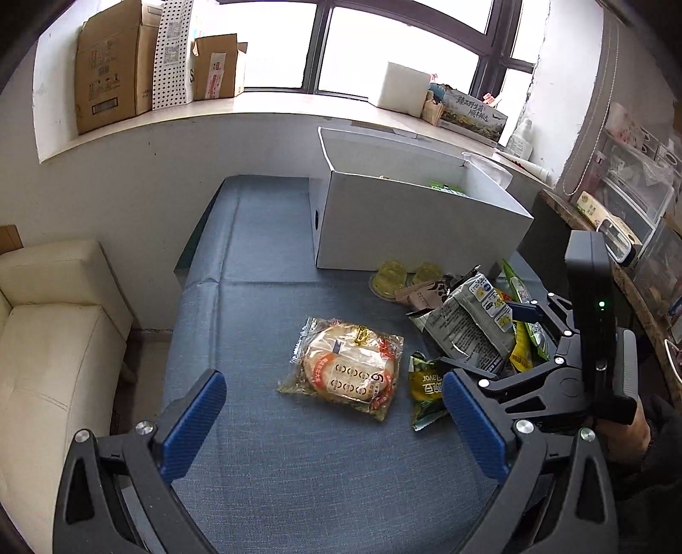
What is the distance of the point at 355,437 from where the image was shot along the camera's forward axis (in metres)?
0.185

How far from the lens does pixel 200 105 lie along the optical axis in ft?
1.479

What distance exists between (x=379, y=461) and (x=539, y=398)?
126mm

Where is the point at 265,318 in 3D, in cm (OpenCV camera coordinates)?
(-6.9, 2.2, 24.7)

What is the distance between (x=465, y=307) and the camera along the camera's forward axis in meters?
0.203

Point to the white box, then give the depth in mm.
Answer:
(418,230), 277 mm

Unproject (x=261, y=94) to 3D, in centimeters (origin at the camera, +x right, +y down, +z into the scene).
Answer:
(-23.8, -63.1, 62.1)

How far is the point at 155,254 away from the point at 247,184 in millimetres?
328

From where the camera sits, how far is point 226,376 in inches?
7.82

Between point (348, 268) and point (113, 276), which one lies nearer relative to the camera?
point (348, 268)

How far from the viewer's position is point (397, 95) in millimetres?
660

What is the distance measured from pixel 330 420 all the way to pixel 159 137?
1.789 ft

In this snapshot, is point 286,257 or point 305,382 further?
point 286,257

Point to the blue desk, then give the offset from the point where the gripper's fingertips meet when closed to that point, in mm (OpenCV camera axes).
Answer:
[256,298], offset (-82, -31, 129)

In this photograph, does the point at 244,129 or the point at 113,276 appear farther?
the point at 113,276

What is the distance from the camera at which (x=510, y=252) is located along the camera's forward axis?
32.1cm

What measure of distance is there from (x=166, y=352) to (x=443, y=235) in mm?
922

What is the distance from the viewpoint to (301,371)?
210 mm

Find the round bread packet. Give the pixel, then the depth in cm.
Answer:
[348,367], 20.6 cm

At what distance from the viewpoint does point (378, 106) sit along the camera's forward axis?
69.5 cm
